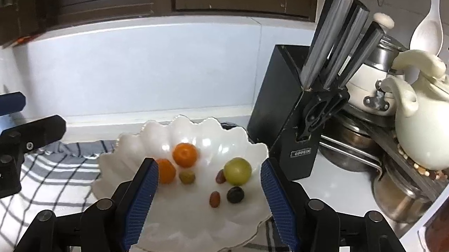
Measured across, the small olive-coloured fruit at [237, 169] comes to 4.5 centimeters.
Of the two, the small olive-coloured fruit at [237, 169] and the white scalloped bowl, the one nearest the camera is the white scalloped bowl.
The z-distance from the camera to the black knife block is 33.7 centimeters.
